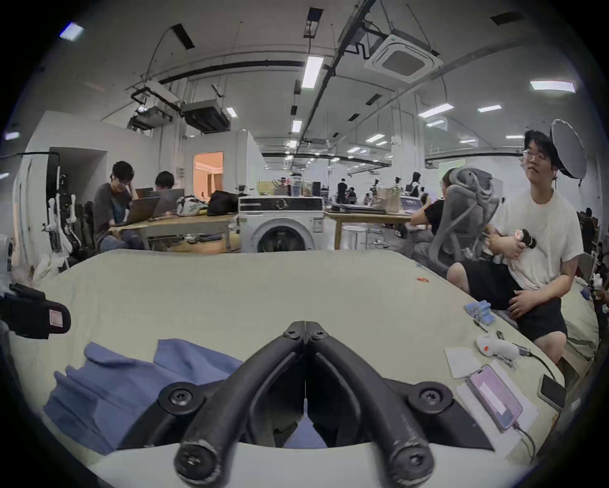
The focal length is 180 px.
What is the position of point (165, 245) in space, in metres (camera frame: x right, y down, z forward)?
(-1.369, 0.008, 1.438)

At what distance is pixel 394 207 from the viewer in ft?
4.236

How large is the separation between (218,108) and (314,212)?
5.053 metres

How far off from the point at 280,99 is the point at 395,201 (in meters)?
7.422

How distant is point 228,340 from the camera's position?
331mm

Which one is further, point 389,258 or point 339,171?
point 339,171

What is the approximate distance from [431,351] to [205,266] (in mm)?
854

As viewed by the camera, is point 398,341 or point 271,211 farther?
point 271,211

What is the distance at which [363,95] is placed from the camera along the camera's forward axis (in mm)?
5232

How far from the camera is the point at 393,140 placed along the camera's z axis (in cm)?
533.2

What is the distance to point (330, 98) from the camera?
572.7 cm

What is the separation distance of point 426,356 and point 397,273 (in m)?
0.454

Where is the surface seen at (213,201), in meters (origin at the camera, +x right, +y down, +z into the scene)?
(-0.614, -0.288, 1.097)

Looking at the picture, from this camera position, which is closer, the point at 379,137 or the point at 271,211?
the point at 271,211

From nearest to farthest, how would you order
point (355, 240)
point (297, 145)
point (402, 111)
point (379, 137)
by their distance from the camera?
point (355, 240), point (402, 111), point (379, 137), point (297, 145)

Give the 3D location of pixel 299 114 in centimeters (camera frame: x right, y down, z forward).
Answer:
(-20.4, -592.7, 688.7)

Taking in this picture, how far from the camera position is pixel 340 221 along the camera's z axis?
1261 millimetres

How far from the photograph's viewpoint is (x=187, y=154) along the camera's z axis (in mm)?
4763

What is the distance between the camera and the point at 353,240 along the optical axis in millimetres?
2365

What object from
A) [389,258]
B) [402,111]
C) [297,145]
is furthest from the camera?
[297,145]

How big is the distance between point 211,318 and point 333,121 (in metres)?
9.218

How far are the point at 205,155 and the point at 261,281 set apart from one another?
6335mm

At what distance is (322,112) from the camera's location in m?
6.835
